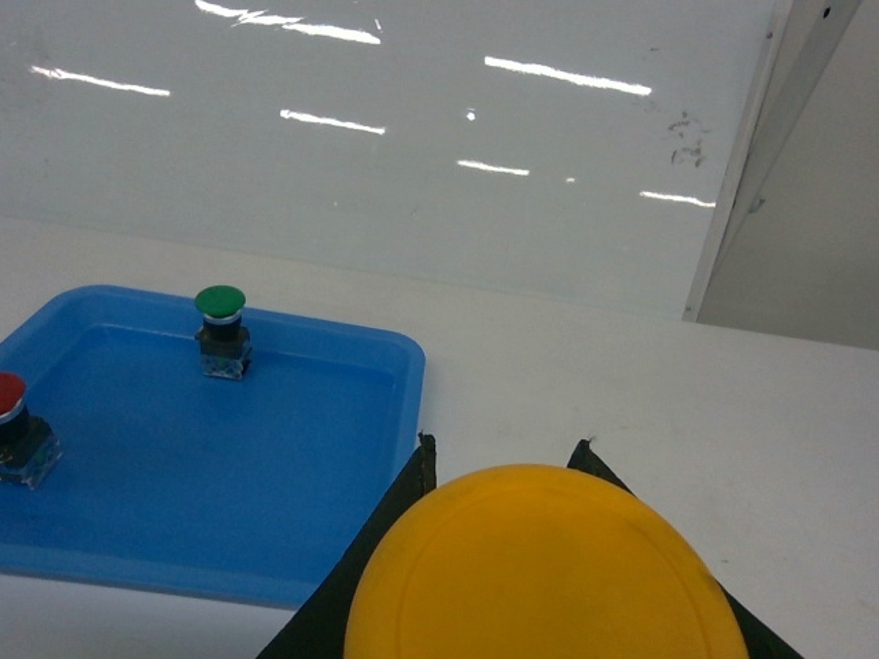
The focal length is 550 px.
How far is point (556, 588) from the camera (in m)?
0.065
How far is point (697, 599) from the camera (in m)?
0.063
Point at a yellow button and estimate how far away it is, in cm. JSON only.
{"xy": [532, 562], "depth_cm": 6.5}
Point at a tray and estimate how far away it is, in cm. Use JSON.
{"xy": [199, 486], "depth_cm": 38.8}
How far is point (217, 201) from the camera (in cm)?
63.1
